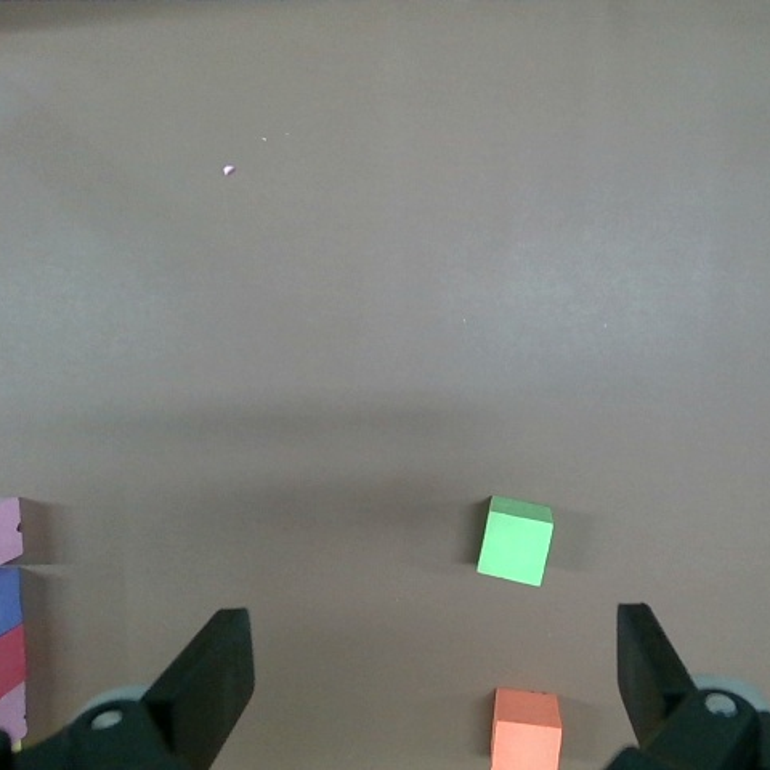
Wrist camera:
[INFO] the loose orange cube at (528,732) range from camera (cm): 58.1
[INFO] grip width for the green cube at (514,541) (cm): 6.3
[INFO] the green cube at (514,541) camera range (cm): 56.7
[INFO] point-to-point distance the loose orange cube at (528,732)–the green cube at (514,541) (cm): 18.6
